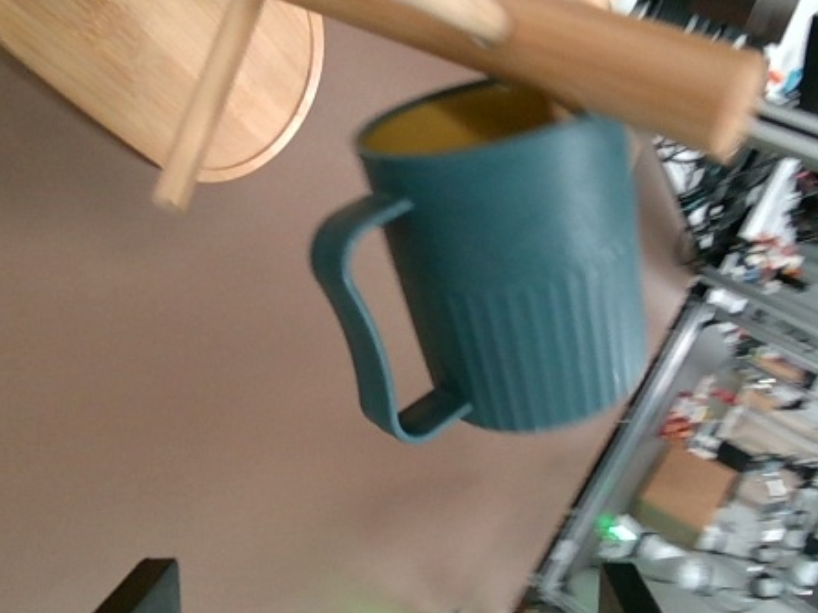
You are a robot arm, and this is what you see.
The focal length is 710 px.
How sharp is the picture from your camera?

Somewhat blurry, especially the background.

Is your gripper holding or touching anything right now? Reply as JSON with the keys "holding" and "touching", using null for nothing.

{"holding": null, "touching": null}

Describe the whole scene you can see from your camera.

A teal mug with a yellowish interior and a ribbed lower half hangs by a wooden rod against a plain brownish surface. Part of a rounded wooden board and a thinner wooden peg are at the upper left. Along the right side is a cluttered background with metal rails, a cardboard-coloured box and many small items.

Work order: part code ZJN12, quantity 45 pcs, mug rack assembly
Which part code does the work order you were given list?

The work order lists part code ZJN12.

Before grasping the cup near x=527, y=286, should you move the gripper right?

yes

